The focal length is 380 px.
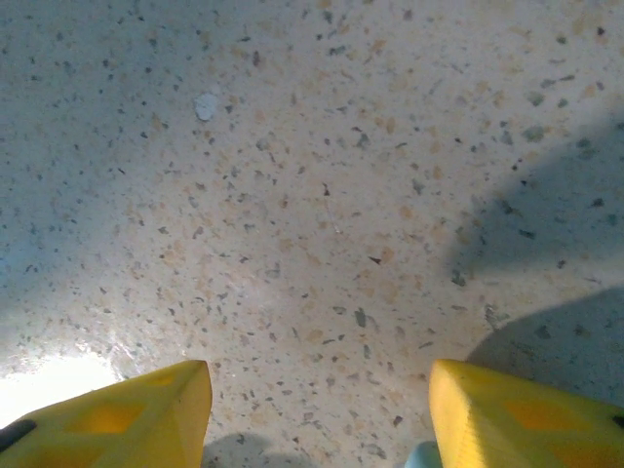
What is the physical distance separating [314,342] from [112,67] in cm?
10.4

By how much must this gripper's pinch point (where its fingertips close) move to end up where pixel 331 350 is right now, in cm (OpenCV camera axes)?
(0.4, -0.4, 1.2)

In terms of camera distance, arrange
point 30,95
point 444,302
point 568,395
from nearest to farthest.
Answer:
point 568,395 → point 444,302 → point 30,95

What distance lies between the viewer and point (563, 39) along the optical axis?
75mm

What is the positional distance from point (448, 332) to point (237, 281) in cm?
6.0

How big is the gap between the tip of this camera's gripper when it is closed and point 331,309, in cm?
1.9

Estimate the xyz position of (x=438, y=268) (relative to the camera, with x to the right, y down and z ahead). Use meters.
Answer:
(0.030, 0.007, 0.091)

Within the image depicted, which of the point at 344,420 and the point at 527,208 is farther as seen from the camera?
the point at 344,420

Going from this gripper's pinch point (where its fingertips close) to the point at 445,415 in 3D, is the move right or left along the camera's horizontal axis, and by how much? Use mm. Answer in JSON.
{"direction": "right", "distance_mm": 27}

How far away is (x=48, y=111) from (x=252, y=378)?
0.115m

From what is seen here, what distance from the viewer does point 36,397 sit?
0.160 meters

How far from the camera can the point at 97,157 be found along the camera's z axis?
0.126 metres

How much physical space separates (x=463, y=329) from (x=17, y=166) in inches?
6.44

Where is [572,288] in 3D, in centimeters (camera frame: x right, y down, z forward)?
(5.6, 1.1, 8.1)

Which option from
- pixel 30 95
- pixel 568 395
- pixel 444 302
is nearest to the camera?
pixel 568 395

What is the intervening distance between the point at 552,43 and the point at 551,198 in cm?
3.1

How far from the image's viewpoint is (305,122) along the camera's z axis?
3.84 inches

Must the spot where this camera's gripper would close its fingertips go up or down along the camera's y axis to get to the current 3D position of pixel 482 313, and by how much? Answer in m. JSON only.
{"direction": "up", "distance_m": 0.017}

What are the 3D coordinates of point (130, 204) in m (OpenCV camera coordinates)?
(-0.060, -0.011, 0.124)

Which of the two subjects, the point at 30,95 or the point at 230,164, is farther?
the point at 30,95

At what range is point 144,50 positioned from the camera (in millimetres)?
112

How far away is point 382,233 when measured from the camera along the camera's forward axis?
0.095 meters

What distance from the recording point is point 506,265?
85 mm

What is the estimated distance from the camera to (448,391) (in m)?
0.080

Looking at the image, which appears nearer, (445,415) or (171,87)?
(445,415)

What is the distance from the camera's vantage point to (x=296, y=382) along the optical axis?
111 millimetres

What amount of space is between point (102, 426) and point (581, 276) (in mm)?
102
